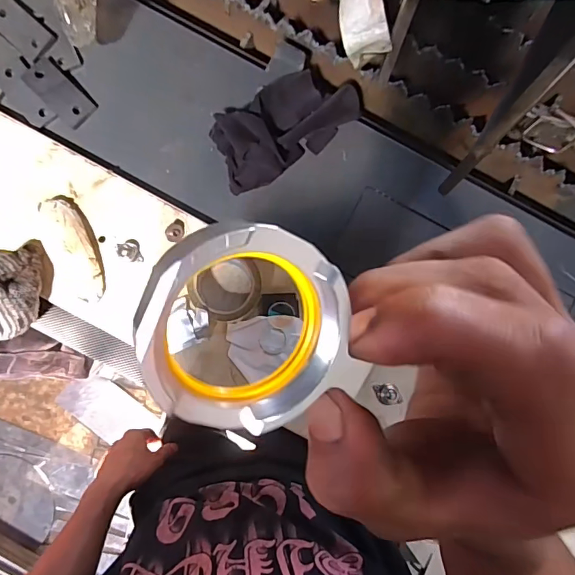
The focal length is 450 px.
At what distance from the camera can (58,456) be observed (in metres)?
1.430

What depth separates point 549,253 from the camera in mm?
720

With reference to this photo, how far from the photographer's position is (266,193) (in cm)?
73.1

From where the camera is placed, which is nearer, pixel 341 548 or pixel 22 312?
pixel 341 548

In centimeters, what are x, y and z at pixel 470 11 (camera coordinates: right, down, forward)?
(28.3, -41.8, 77.6)

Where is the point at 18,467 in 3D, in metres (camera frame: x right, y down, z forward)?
(-0.902, 0.605, 1.411)

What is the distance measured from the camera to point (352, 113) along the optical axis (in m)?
0.739

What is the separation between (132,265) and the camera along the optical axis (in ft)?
2.198

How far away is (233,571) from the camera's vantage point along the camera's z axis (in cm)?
31.3

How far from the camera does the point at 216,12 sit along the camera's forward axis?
81.1 cm

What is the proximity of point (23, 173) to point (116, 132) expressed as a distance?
0.148 meters

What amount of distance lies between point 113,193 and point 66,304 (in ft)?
0.583

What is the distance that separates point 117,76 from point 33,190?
0.219m

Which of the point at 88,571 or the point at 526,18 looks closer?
the point at 88,571

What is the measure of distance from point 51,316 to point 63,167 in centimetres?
22.1

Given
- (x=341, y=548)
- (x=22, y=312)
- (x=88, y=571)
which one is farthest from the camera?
(x=22, y=312)

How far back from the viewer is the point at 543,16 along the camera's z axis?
2.464 ft

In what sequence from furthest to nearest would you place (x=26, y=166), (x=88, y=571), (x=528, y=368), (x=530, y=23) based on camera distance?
(x=530, y=23) > (x=26, y=166) > (x=88, y=571) > (x=528, y=368)

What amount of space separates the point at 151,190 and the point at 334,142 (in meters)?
0.288

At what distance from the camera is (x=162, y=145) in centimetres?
72.0

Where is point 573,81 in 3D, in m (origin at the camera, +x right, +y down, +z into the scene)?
(0.463, -0.325, 0.796)

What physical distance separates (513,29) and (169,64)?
53.3cm

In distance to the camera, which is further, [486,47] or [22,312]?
[486,47]
